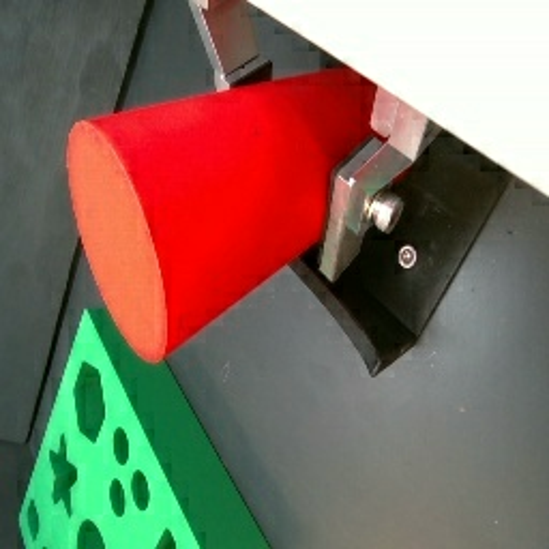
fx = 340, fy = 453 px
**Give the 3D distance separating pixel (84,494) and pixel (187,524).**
approximately 13 cm

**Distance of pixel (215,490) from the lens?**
approximately 25 cm

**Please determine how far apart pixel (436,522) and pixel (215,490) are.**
approximately 15 cm

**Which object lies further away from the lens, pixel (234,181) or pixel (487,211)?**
pixel (487,211)

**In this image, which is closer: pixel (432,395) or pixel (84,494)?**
pixel (432,395)

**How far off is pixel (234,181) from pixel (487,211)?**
approximately 13 cm

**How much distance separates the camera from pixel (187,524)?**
approximately 22 cm

